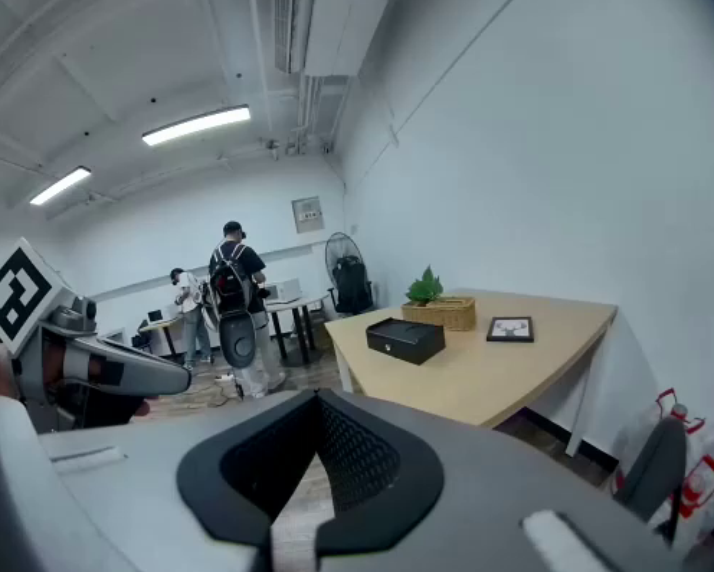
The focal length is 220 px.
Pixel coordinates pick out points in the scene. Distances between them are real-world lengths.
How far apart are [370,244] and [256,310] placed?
73.91 inches

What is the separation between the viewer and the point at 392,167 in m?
1.988

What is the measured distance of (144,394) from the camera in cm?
10.9

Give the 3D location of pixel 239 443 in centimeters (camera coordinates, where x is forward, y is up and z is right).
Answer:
(5.0, -4.7, -3.3)

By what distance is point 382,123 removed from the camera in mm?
1879

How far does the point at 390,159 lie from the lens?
1.963m

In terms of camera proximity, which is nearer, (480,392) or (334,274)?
(480,392)

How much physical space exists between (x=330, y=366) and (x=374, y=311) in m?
1.180

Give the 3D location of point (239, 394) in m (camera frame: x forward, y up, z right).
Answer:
(1.750, -1.050, -1.091)

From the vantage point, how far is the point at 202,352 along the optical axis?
269.3 centimetres

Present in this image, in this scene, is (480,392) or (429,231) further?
(429,231)

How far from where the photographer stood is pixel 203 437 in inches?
1.83

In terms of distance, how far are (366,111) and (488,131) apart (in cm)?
164.9

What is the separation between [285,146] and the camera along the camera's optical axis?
2978 mm

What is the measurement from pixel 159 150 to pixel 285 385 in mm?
3605

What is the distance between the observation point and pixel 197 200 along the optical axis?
2.791 meters

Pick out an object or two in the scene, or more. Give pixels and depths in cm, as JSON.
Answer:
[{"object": "black box", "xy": [403, 340], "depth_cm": 66.1}]

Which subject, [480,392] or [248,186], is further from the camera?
[248,186]
